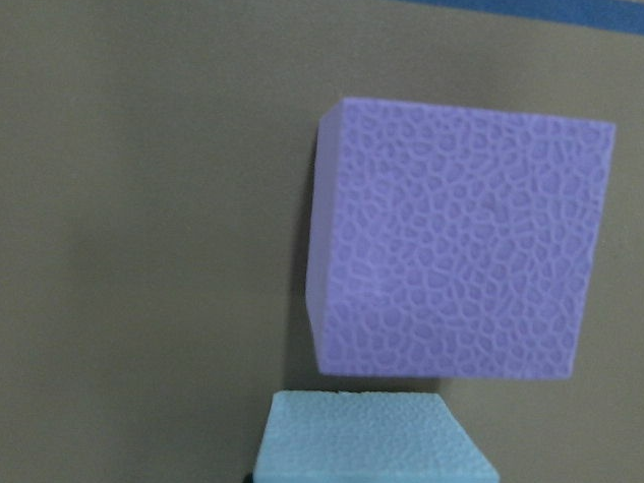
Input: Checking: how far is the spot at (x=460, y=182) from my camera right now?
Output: 10.0 cm
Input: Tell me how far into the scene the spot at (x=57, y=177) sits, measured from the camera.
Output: 14.8 cm
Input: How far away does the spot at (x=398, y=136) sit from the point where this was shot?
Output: 9.7 cm
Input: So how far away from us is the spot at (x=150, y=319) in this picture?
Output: 16.1 cm
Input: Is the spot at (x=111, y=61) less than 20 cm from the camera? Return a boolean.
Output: true
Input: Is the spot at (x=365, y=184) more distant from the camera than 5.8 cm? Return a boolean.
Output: true
